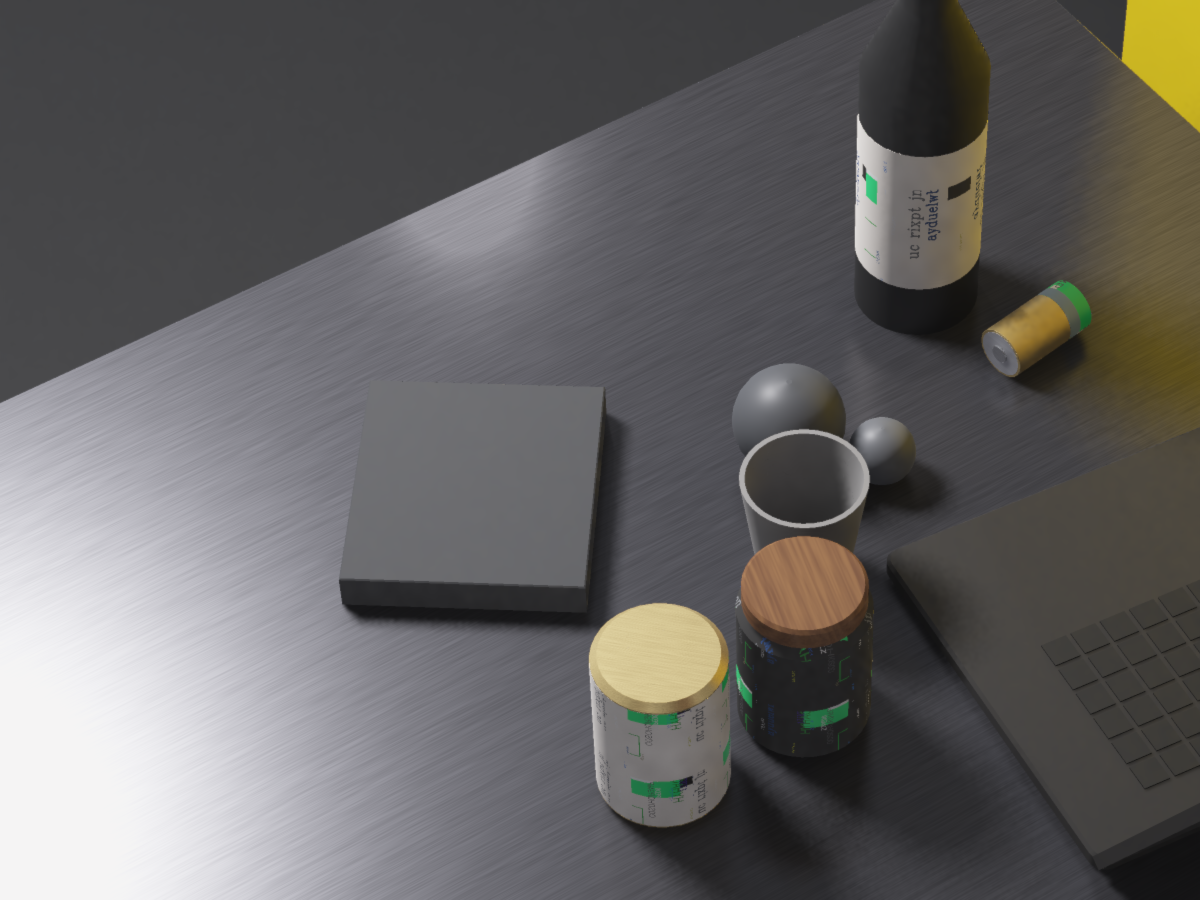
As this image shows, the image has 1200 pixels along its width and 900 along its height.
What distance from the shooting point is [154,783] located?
79.04 inches

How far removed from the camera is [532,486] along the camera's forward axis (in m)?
2.11

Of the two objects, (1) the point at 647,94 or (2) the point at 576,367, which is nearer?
(2) the point at 576,367

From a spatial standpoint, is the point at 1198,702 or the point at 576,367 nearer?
the point at 1198,702

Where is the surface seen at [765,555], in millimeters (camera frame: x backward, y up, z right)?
(-1955, -57, 89)

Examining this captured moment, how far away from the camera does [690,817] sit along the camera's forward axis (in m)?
1.97

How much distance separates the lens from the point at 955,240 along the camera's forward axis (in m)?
2.16

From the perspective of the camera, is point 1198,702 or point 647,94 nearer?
point 1198,702

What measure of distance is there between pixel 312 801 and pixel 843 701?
0.30 meters

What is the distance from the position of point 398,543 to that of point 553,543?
3.51 inches

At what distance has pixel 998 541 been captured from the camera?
2085 mm

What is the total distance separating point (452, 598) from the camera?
2.08 metres

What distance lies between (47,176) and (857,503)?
1840 mm

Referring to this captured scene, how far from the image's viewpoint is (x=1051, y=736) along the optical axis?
1.99 metres

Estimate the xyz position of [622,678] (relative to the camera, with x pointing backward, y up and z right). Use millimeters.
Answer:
(-1905, -120, 12)

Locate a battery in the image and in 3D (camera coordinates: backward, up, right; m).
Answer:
[1036, 328], at (-2.169, 0.073, 0.261)

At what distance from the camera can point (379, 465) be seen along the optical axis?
6.972 ft

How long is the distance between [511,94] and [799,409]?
1698mm
